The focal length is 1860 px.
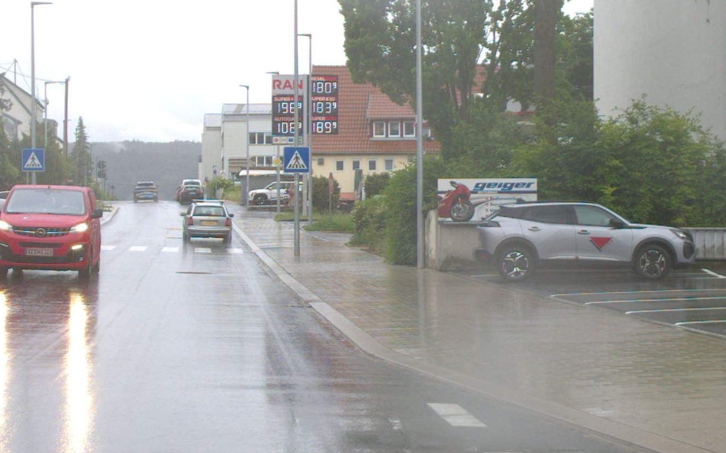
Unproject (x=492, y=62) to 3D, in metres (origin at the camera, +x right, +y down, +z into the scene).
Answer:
(3.78, -4.78, 54.67)

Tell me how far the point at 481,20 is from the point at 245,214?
48.8ft

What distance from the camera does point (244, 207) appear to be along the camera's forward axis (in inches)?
2092

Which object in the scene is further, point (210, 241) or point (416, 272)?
point (210, 241)

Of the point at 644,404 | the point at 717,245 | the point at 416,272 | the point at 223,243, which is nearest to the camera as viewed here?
the point at 644,404

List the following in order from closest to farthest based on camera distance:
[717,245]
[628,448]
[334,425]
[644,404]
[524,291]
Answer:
[628,448] → [644,404] → [524,291] → [717,245] → [334,425]

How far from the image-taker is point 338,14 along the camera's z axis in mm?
52762

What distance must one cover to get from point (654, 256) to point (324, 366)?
1917 centimetres

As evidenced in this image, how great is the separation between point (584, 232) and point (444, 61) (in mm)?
18308

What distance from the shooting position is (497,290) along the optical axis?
41.4 metres

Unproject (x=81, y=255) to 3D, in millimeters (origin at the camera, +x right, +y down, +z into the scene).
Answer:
(-5506, 565, 36325)

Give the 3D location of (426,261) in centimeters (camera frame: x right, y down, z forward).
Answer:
(150, 82, 4446)

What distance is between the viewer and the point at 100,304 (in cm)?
3648

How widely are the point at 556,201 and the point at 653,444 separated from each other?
23.5 m

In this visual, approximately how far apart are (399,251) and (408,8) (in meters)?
8.02

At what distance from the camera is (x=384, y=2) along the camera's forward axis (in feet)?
177

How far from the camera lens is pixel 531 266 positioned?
35.6 m

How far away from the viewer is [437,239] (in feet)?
140

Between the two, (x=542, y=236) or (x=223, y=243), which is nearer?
(x=542, y=236)

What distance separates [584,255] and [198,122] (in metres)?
19.8

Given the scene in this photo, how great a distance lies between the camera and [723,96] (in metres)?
50.7

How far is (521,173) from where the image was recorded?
41.1m

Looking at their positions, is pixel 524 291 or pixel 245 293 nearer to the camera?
pixel 524 291
